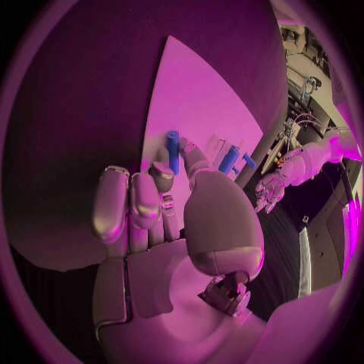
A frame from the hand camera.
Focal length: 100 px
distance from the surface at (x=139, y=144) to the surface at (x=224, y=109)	5 inches.
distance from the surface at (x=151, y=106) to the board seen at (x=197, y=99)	2 inches.
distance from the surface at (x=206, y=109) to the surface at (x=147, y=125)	3 inches.
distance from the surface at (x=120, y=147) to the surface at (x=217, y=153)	7 inches.
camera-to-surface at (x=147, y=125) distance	4 inches.
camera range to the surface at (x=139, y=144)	4 inches.
